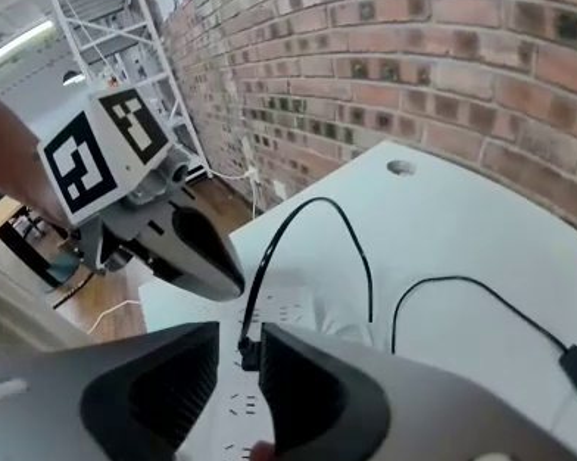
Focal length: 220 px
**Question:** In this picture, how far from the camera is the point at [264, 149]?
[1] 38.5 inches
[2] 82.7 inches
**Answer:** 1

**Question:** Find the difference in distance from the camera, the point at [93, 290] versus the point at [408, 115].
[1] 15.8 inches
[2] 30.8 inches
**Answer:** 2

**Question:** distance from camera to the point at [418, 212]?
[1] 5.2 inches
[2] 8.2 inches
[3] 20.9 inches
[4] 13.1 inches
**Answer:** 4

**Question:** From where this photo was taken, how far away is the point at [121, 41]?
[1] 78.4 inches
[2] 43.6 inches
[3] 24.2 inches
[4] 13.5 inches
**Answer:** 2

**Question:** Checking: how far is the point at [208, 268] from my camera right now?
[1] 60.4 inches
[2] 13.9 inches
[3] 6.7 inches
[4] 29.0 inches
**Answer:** 3

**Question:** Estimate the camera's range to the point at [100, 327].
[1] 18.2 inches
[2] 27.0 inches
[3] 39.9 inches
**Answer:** 3

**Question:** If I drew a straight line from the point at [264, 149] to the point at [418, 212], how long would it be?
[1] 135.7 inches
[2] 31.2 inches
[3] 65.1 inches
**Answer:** 2

